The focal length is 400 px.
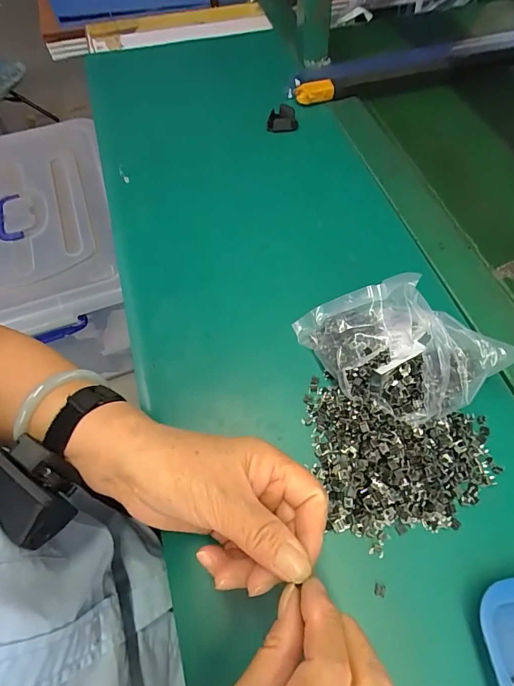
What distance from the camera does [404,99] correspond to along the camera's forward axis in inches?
23.36

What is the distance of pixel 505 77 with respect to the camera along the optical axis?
0.598 metres

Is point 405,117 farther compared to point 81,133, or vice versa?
point 81,133

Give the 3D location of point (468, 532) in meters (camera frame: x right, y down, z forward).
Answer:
(0.152, 0.135, 0.284)

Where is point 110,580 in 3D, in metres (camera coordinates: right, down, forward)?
(-0.107, 0.175, 0.306)

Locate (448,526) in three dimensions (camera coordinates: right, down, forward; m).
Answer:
(0.138, 0.131, 0.284)

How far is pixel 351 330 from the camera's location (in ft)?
1.066

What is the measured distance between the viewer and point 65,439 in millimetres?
253

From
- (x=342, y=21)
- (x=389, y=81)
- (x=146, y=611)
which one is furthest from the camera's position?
(x=342, y=21)

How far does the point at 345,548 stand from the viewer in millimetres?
284

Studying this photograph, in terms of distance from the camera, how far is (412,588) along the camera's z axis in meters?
0.272

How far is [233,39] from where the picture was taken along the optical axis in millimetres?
658

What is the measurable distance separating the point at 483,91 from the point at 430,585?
2.318 ft

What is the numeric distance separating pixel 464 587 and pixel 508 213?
33.17 inches

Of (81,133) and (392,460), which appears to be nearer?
(392,460)

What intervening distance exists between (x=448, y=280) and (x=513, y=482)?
0.625 ft

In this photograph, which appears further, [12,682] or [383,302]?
[383,302]

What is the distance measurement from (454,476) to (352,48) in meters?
0.796

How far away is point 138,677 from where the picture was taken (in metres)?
0.332

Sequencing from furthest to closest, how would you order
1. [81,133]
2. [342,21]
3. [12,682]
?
[81,133], [342,21], [12,682]

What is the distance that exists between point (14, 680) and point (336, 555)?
0.191m

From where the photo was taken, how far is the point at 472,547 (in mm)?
280

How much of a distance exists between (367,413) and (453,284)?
169mm
